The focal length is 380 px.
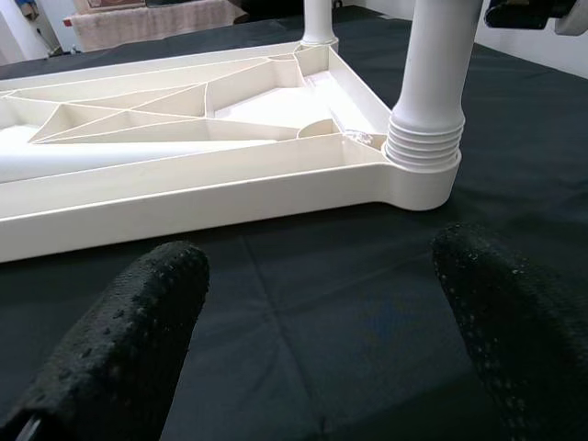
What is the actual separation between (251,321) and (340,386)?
0.06 meters

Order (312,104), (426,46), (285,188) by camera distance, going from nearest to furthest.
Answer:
1. (426,46)
2. (285,188)
3. (312,104)

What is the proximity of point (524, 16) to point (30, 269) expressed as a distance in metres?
0.31

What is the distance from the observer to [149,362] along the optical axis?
67mm

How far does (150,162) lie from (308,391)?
0.18 meters

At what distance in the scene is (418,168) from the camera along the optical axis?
0.24 m

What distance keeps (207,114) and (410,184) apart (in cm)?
20.9

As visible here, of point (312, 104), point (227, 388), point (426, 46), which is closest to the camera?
point (227, 388)

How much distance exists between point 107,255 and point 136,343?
0.685ft

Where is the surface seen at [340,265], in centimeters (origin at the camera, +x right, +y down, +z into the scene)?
(2.7, 2.8, 22.6)

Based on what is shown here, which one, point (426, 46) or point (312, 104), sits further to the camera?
point (312, 104)

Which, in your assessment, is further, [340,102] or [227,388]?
[340,102]

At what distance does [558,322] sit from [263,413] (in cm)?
13.2

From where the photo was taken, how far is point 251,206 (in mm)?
255

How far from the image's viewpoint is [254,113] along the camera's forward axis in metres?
0.40

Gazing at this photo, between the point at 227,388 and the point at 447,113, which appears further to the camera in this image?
the point at 447,113

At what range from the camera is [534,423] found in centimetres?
6.6

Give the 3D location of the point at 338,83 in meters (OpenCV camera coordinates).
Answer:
(0.052, -0.163, 0.449)

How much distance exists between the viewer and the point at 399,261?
22.4cm

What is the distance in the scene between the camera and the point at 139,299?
0.07 metres

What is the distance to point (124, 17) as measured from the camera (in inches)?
41.97

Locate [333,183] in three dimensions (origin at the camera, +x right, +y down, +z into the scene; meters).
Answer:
(0.026, -0.025, 0.256)

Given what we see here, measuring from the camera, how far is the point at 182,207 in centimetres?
24.6
